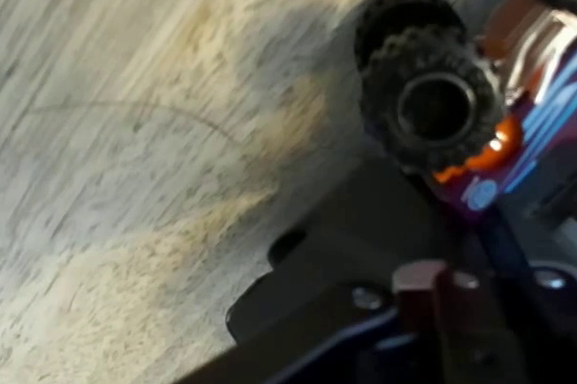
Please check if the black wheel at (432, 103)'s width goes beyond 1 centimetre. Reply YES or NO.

YES

